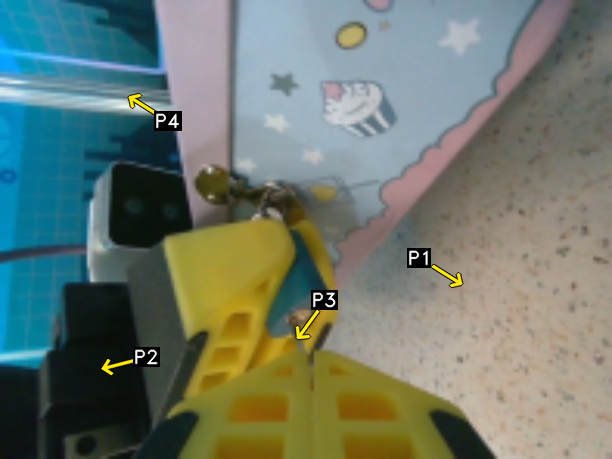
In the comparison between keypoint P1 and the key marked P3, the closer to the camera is the key marked P3.
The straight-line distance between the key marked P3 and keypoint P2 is 7 cm.
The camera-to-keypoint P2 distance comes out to 13 cm.
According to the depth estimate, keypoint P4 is 77 cm from the camera.
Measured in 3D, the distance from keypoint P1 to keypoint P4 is 80 cm.
